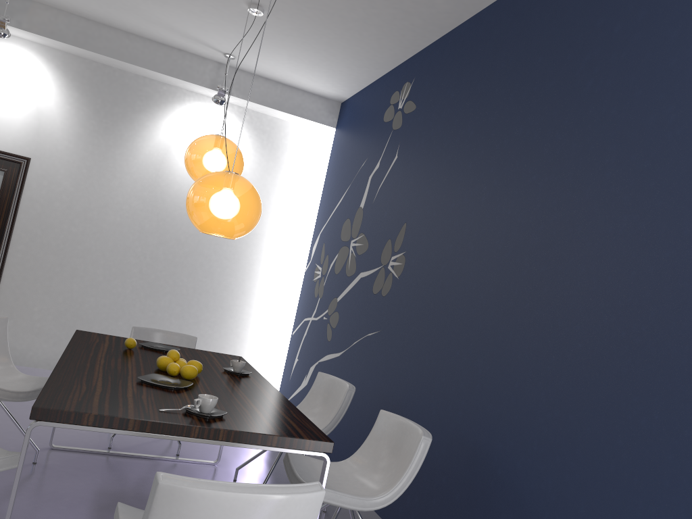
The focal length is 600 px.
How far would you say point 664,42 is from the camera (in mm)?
2548

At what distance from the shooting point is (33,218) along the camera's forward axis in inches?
238

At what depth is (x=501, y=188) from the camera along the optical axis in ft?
11.3

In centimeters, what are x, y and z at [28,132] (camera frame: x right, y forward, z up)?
(-318, 601, 128)

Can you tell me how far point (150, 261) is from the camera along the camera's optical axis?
6.44 metres

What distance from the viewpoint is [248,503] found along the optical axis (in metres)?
1.63

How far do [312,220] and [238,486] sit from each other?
5.52 metres

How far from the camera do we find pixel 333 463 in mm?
3190

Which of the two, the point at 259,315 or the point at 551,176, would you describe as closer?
the point at 551,176

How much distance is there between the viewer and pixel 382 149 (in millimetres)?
5338

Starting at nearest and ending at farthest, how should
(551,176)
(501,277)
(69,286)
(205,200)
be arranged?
(205,200) → (551,176) → (501,277) → (69,286)

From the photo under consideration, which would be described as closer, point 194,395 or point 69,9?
point 194,395

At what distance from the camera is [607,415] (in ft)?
7.88

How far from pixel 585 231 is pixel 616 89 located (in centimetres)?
67

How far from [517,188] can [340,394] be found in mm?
1759

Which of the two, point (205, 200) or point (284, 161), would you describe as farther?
point (284, 161)

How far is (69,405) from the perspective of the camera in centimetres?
215

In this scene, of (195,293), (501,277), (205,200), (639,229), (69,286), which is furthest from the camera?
(195,293)

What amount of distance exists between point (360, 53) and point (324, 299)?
7.63ft

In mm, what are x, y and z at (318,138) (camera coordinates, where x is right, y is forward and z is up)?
(-323, 7062, 1421)

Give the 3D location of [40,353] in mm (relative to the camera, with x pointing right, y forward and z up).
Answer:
(-3097, 6082, -950)

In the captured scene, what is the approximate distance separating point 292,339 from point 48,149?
3.19 metres

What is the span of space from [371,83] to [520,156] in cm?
300
